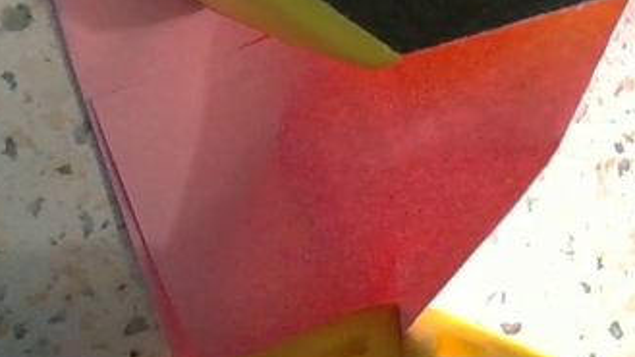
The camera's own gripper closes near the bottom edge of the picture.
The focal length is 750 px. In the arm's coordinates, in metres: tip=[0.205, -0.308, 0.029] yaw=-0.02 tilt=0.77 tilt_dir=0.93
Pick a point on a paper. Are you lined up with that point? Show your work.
Paper: pixel (352, 193)
Going straight down, the gripper lands at: (340, 326)
Gap right in the picture ≈ -0.004 m
Gap up in the picture ≈ 0.020 m
Picture right, in the arm's axes = (cos(yaw), sin(yaw)) = (cos(-0.02), sin(-0.02)) = (1.000, -0.020)
Picture up, in the arm's axes = (-sin(yaw), cos(yaw)) = (0.020, 1.000)
Move = gap right · picture right + gap up · picture up = -0.004 · (1.000, -0.020) + 0.020 · (0.020, 1.000) = (-0.004, 0.020) m
New position = tip + move = (0.205, -0.308) + (-0.004, 0.020) = (0.201, -0.288) m
Length of the move = √((-0.004)² + 0.020²) = 0.02040 m
Lined up (within 0.02 m)? 0.02040 ≥ 0.02, so no
